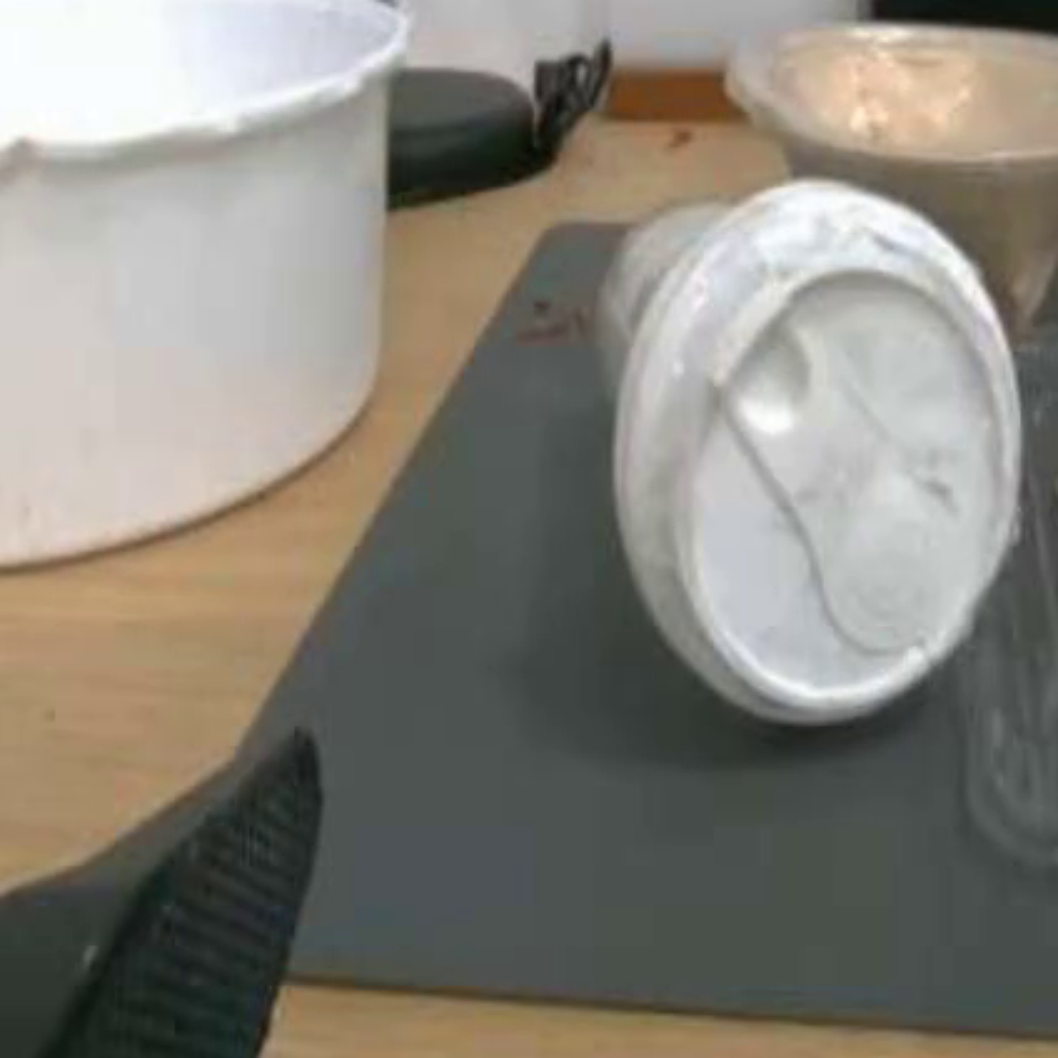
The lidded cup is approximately 8.4 cm in width.
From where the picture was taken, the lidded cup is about 24.3 cm away.
